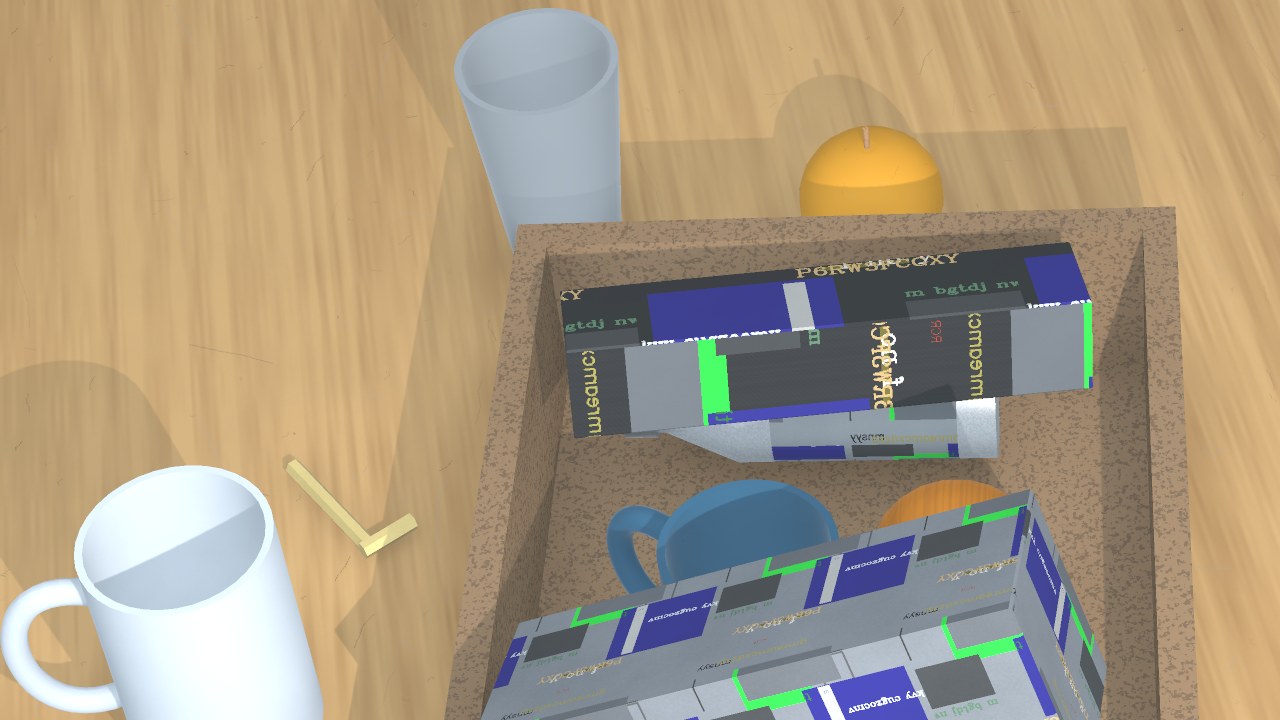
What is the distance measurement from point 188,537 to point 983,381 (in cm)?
30.3

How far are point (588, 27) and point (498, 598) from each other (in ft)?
0.952

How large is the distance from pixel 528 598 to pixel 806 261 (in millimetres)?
178

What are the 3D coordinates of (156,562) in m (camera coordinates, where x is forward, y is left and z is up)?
(1.290, 0.181, -0.076)

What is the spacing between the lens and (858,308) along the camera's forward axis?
1.286m

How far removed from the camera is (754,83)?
154.0cm

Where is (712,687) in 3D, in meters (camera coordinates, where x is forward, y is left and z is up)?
(1.113, -0.023, -0.106)

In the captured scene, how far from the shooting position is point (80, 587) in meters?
1.248

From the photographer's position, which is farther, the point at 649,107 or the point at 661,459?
the point at 649,107

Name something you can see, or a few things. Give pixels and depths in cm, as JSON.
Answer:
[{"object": "hex key", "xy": [346, 518], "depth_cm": 137.1}, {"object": "cup", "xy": [554, 143], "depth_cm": 139.9}]

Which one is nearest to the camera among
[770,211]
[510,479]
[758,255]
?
[510,479]

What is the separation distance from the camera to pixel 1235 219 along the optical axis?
4.740 feet

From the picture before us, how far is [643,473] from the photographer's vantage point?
137.5 centimetres

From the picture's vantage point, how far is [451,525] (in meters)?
1.371

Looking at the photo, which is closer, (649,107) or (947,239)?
(947,239)

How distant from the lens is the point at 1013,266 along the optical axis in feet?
4.283

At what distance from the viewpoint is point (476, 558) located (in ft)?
4.117

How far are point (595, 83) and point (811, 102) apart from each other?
12.7cm
